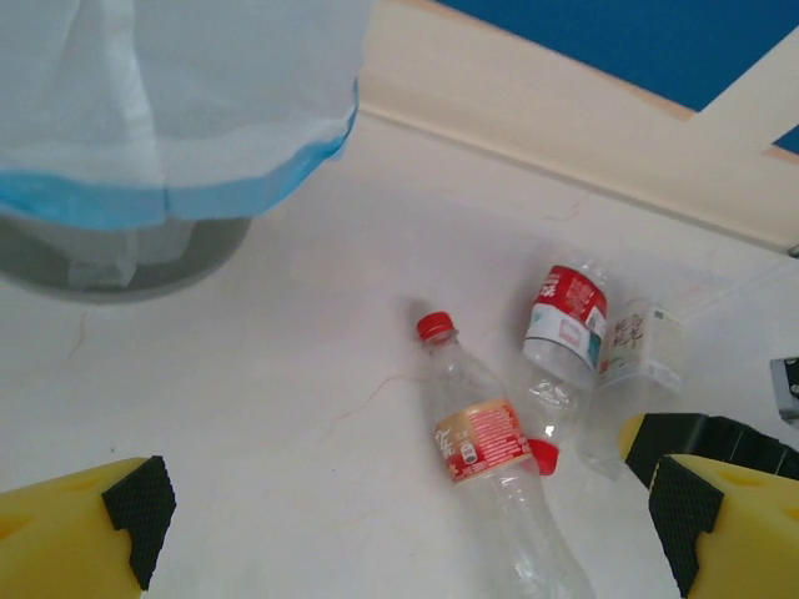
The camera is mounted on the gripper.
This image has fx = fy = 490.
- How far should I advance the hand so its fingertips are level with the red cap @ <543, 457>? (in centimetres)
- 22.1 cm in the pointing direction.
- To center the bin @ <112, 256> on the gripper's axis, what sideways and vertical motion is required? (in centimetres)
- It's 18.1 cm left and 3.5 cm down in the gripper's frame.
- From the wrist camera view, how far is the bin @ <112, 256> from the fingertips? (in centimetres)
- About 28.2 cm.
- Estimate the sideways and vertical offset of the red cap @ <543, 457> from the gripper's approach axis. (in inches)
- Go 4.3 in right and 8.0 in down.
